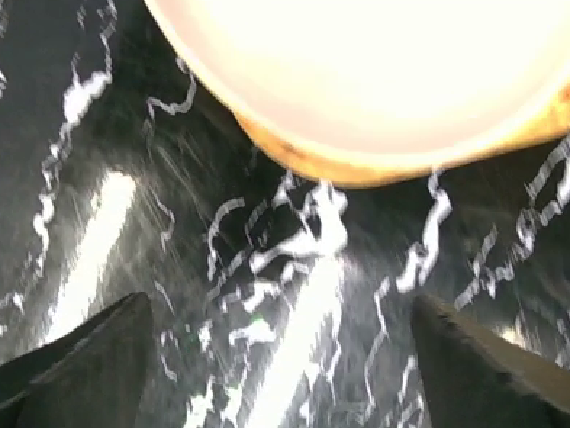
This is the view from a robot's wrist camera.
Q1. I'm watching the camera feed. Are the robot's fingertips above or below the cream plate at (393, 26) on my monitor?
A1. below

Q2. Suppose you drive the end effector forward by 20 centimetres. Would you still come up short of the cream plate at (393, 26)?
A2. no

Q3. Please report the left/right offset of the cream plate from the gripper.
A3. 3.5 centimetres to the right

